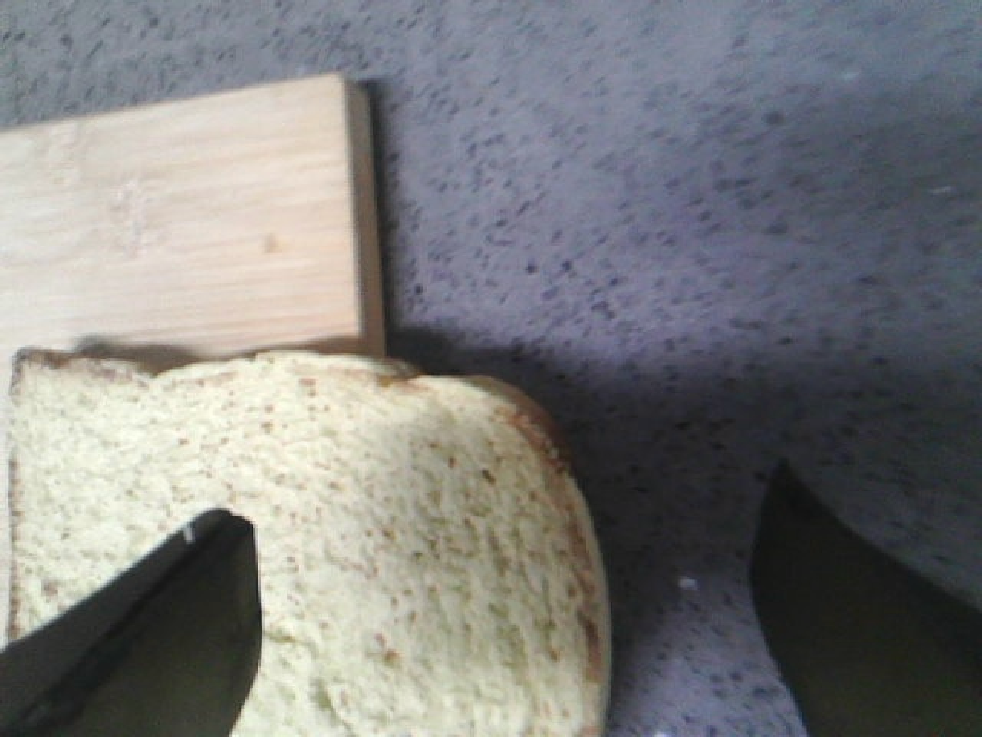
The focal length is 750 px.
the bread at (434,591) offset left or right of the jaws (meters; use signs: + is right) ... -0.014
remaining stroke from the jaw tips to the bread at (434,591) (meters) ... 0.031
